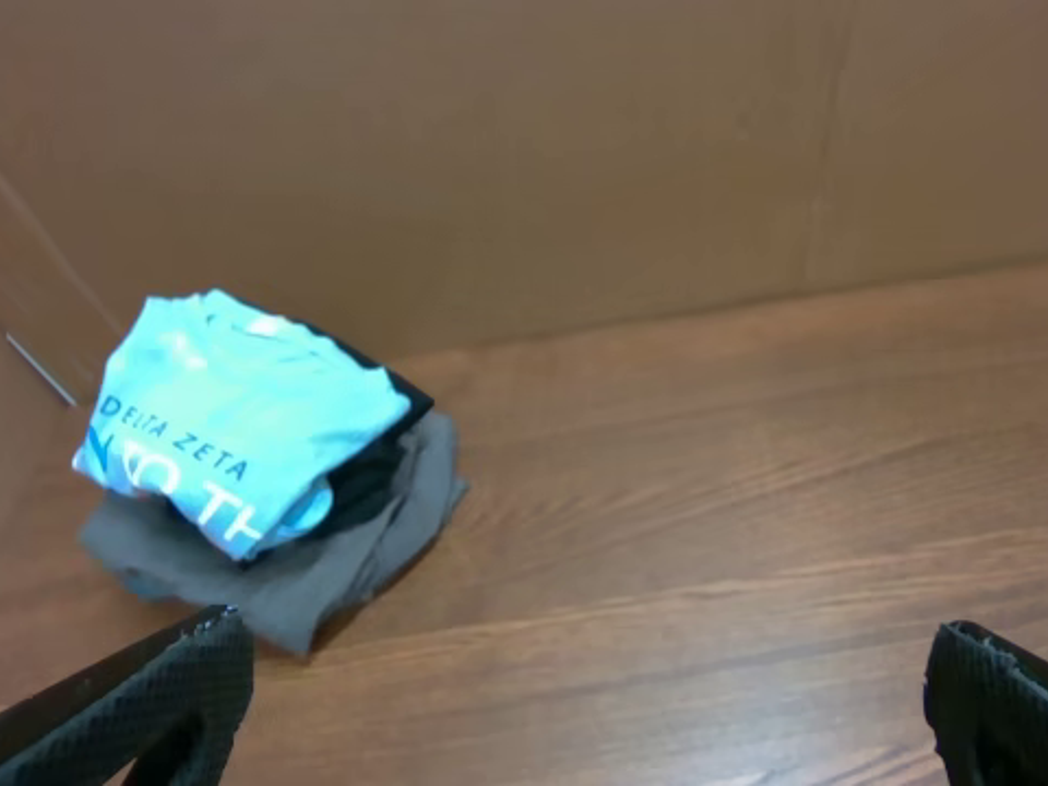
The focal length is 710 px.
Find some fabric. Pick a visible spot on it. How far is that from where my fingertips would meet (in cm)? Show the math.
Where the fingertips would meet: pixel (587, 646), depth ≈ 9.5 cm
Fabric: pixel (239, 405), depth ≈ 56.8 cm
Forward = object depth − fingertip depth = 56.8 − 9.5 = 47.3 cm
Right of the fingertips ≈ -28.5 cm
Down from the fingertips ≈ -2.6 cm
Straight-line distance = √(forward² + right² + down²) = √(47.3² + (-28.5)² + (-2.6)²) = 55.3 cm
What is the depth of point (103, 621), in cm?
66.3
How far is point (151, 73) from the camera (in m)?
0.608
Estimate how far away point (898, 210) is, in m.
0.859
